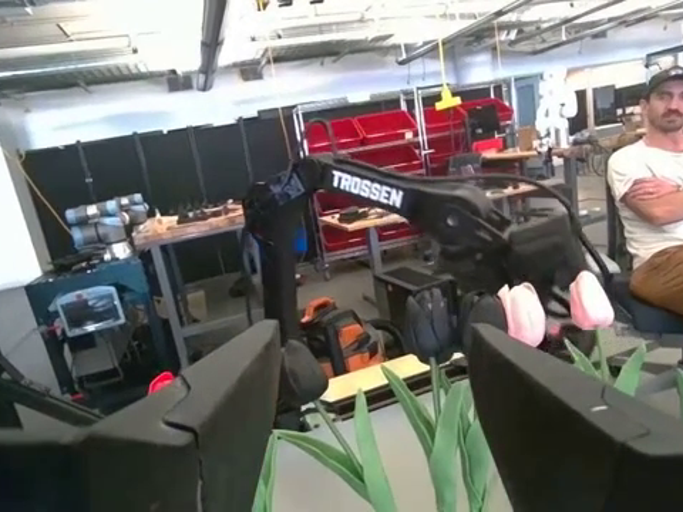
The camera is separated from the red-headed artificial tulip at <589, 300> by 36.8 cm.
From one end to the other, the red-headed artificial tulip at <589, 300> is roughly 4.9 cm.
